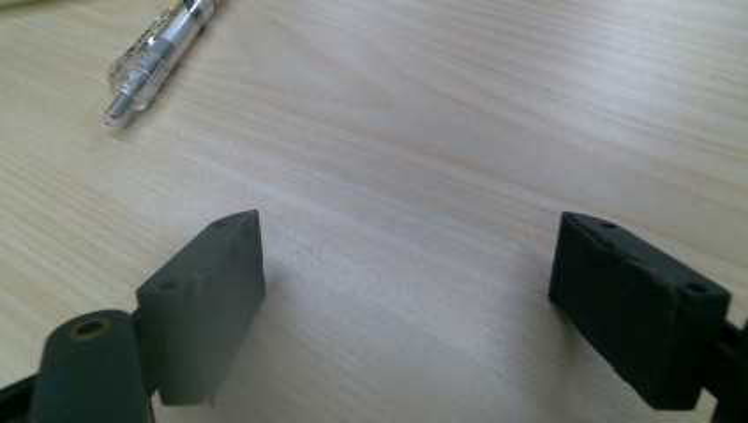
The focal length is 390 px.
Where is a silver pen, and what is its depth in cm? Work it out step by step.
Pixel: (138, 71)
Edge pixels: (135, 42), (170, 68)
Apparent size = sqrt((170 - 135)**2 + (68 - 42)**2) = 44 px
Actual size ~ 1.5 cm
Distance = focal length * actual size / apparent size = 390 * 1.5 / 44 = 13.3 cm
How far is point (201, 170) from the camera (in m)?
0.122
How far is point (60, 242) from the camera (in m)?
0.110
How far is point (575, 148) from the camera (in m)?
0.126
